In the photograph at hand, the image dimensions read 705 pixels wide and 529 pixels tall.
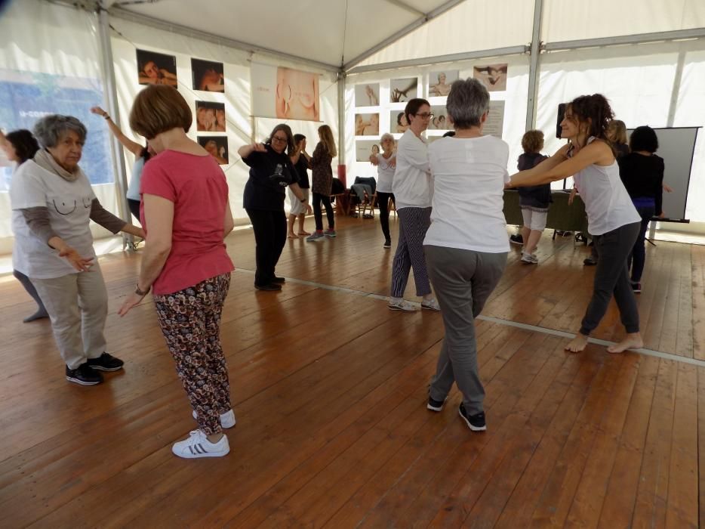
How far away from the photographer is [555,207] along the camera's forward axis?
668 centimetres

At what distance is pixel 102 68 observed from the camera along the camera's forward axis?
19.5 ft

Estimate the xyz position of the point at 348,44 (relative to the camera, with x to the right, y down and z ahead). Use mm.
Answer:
(-80, -4221, 9008)

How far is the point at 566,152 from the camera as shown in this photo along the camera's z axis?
2721 mm

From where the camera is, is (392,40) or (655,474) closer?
(655,474)

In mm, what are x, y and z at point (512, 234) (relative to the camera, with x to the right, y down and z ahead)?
(2514, -470, 7371)

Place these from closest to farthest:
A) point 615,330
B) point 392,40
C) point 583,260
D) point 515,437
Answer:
point 515,437 < point 615,330 < point 583,260 < point 392,40

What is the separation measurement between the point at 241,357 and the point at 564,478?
1976 mm

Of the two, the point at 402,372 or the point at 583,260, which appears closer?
the point at 402,372

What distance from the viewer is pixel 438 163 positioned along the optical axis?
6.65 ft

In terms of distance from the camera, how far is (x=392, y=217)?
9438 millimetres

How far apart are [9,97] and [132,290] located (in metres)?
2.76

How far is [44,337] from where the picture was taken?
3416 mm

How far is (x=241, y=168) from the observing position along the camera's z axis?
8.00 m

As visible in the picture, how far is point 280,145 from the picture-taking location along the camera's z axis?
426 centimetres

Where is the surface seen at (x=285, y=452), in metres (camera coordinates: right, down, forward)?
(-0.30, 0.84, 2.10)

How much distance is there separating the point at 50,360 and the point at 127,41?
192 inches

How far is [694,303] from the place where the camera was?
4176 millimetres

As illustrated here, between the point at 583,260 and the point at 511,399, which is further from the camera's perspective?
the point at 583,260

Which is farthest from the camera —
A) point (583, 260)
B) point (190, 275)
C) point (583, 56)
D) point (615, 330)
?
point (583, 56)

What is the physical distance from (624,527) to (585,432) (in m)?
0.60

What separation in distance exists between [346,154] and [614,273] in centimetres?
810

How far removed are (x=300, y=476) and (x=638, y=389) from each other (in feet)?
6.49
